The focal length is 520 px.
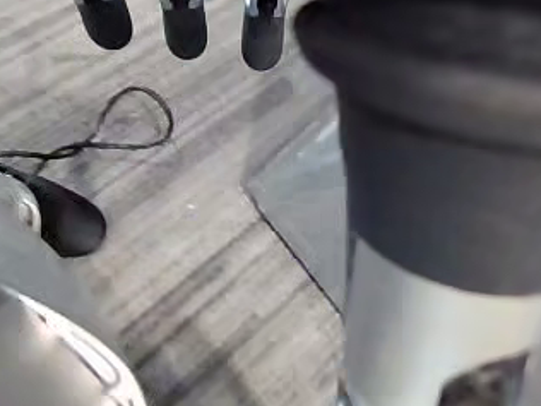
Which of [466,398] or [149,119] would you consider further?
[149,119]

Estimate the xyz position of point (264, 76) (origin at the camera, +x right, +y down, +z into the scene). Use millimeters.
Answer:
(-9, -168, 669)

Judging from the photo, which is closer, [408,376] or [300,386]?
[408,376]

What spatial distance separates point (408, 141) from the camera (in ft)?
0.22

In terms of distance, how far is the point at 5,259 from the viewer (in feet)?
0.74

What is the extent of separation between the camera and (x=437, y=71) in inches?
2.30

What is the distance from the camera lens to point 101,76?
1.936 feet

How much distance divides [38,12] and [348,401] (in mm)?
595

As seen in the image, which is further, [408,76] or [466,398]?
[466,398]

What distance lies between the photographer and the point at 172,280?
0.60m

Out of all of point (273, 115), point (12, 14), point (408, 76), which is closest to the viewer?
point (408, 76)

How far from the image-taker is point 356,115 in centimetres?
7.0

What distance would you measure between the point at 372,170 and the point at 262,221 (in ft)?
1.89

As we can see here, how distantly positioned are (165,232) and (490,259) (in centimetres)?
55.2

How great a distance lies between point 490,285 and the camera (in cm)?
8.0

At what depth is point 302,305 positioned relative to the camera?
25.95 inches

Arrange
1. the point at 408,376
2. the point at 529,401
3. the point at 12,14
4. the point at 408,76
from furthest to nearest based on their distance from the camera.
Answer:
the point at 12,14, the point at 529,401, the point at 408,376, the point at 408,76

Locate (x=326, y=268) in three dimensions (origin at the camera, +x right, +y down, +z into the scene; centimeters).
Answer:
(6.2, 7.2, 60.6)

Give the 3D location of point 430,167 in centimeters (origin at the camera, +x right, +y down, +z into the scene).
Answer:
(2.1, -0.5, 6.8)

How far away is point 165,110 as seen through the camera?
24.26 inches

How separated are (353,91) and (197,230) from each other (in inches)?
22.18

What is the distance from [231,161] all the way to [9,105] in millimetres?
263

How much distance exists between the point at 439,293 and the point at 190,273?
54.6cm
